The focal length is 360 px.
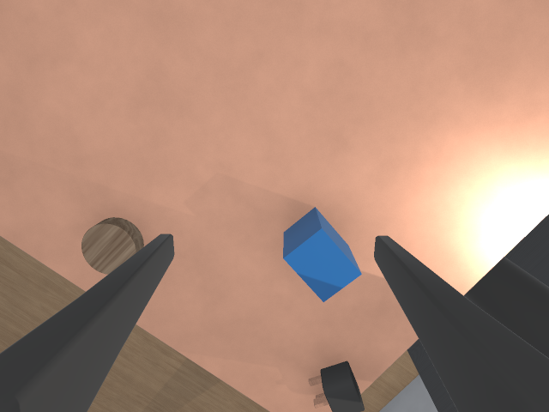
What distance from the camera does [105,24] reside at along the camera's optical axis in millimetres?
295

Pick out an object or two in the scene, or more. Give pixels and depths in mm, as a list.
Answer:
- plug (338, 389): 344 mm
- cylinder (111, 244): 325 mm
- block (319, 255): 279 mm

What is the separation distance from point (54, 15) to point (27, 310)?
143.6 cm

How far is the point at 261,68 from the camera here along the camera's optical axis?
11.86 inches

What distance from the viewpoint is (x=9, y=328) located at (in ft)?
4.60

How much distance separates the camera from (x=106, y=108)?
313 millimetres

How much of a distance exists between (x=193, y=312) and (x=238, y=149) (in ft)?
0.56

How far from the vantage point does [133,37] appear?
0.30 meters

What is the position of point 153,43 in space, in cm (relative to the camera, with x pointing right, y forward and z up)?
(-10.0, 29.8, 13.4)

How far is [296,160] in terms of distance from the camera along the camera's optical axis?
32.1 cm

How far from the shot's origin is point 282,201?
33.1 centimetres

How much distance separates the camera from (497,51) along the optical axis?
29.3 cm

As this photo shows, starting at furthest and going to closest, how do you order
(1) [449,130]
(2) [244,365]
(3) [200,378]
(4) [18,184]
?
(3) [200,378]
(2) [244,365]
(4) [18,184]
(1) [449,130]

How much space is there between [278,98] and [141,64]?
0.389ft

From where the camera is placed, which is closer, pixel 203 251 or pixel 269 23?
pixel 269 23

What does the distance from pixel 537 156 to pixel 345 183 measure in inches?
6.58

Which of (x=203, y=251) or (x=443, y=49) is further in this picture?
(x=203, y=251)

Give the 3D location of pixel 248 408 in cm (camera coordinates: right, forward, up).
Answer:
(-10.7, 147.3, -82.8)
